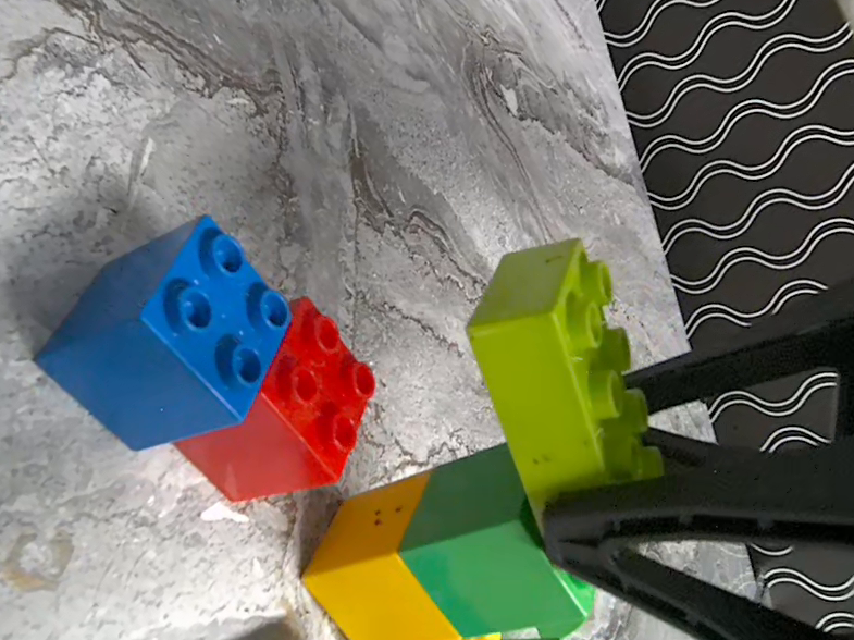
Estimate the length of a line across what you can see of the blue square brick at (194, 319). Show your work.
Real size ~ 4.9 cm
Opposite edges: (101, 423), (247, 261)
Size in pixels = sqrt((247 - 101)**2 + (423 - 261)**2) = 218 px
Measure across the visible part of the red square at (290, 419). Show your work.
Real size ~ 4.8 cm
Opposite edges: (227, 497), (349, 350)
Size in pixels = sqrt((349 - 227)**2 + (497 - 350)**2) = 191 px
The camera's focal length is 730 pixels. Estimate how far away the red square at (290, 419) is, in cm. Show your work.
Distance from the camera = focal length * real size / size in pixels = 730 * 4.8 / 191 = 18.3 cm
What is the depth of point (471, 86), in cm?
40.4
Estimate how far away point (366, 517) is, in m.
0.213
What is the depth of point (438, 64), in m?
0.377
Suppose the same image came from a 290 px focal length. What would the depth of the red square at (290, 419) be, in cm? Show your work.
Distance from the camera = focal length * real size / size in pixels = 290 * 4.8 / 191 = 7.3 cm
